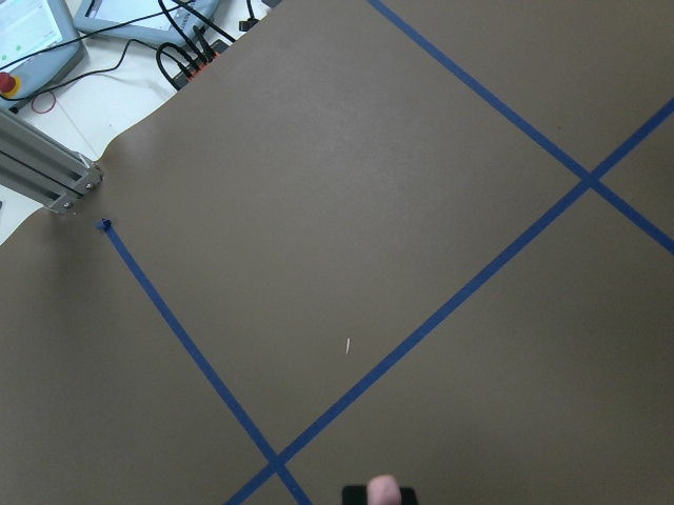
Estimate depth: pixel <147, 222>. 543 mm
depth of pixel <420, 225> 477 mm
Give the depth of pixel <522, 439> relative to the camera. 410 mm
Work out how far pixel <420, 225> is from pixel <599, 305>. 173 mm
What's the distance from my viewpoint to pixel <186, 89>? 581 mm
Do you think pixel <140, 262> or pixel <610, 314> is closer to the camera? pixel <610, 314>
Report the depth value at pixel <599, 305>. 425 mm
